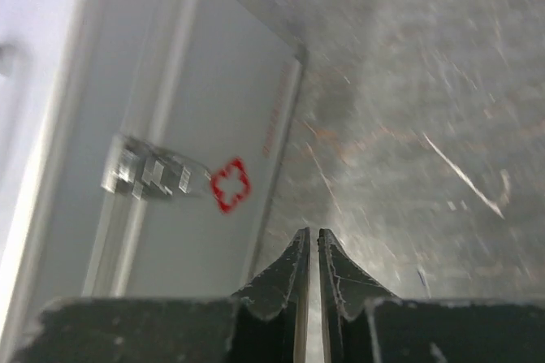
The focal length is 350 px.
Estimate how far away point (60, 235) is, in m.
0.16
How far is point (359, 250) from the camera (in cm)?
24.4
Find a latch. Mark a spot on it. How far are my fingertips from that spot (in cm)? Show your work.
Where the fingertips would meet: at (313, 235), depth ≈ 15.0 cm
Latch: at (150, 172), depth ≈ 18.8 cm
Ahead = object depth − fingertip depth = 18.8 − 15.0 = 3.8 cm
Right of the fingertips ≈ -8.8 cm
Down from the fingertips ≈ -2.9 cm
Total distance = √(ahead² + right² + down²) = √(3.8² + (-8.8)² + (-2.9)²) = 10.0 cm
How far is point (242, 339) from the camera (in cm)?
4.0
